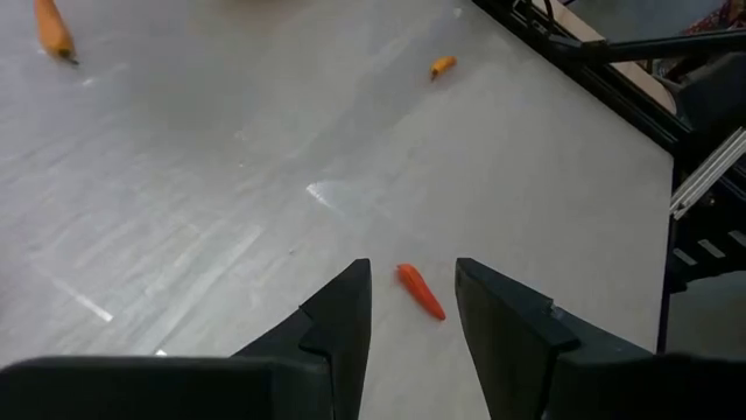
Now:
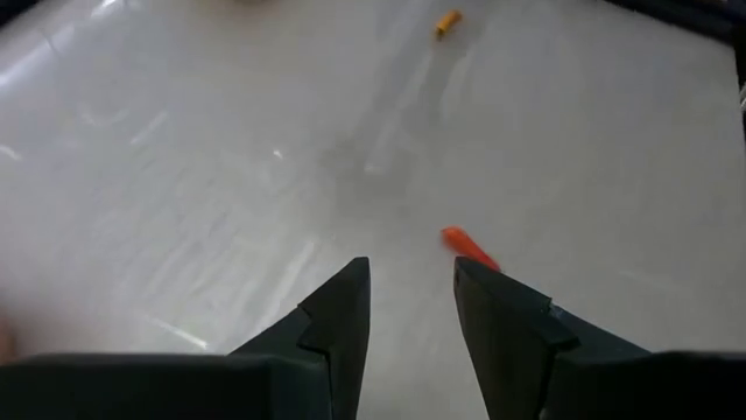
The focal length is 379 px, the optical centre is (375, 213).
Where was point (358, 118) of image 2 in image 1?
[338, 133]
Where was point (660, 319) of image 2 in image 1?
hidden
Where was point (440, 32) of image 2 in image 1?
[434, 72]
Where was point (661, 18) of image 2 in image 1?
[623, 115]
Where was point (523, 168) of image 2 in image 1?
[481, 221]
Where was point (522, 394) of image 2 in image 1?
on the gripper
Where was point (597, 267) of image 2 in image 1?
hidden
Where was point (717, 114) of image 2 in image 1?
[650, 213]
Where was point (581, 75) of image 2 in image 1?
[548, 147]
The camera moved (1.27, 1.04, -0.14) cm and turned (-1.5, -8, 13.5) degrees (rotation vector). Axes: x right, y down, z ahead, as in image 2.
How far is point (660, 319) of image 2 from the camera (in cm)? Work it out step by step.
Match in image 1: hidden, so can't triangulate
Depth by eye ≈ 30.5 cm
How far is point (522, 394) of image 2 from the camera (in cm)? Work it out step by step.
Match in image 1: it moves with the camera, so can't triangulate
Depth by eye ≈ 6.6 cm
